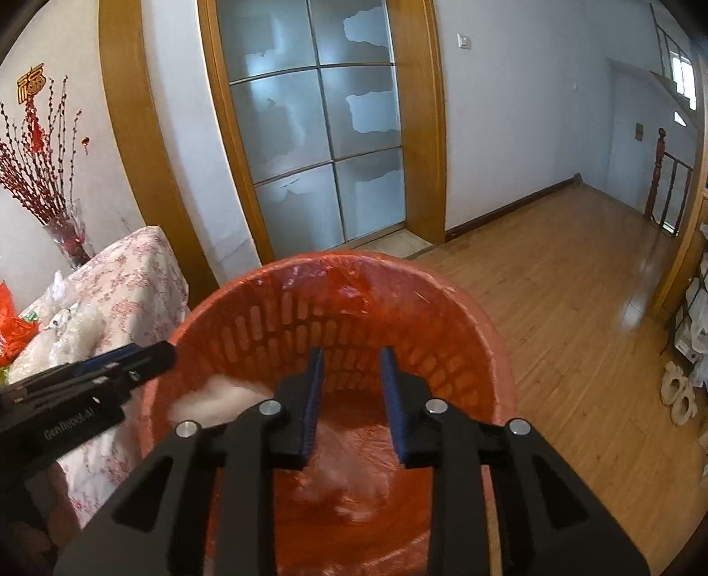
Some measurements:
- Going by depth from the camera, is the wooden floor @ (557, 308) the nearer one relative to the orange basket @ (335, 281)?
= No.
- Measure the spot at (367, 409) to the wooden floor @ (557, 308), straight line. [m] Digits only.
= 1.246
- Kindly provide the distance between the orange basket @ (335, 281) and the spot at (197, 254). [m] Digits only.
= 0.860
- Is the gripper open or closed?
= It is open.
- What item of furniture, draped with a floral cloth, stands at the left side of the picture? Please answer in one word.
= Table
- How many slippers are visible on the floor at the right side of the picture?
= Two slippers.
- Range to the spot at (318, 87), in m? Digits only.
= 1.076
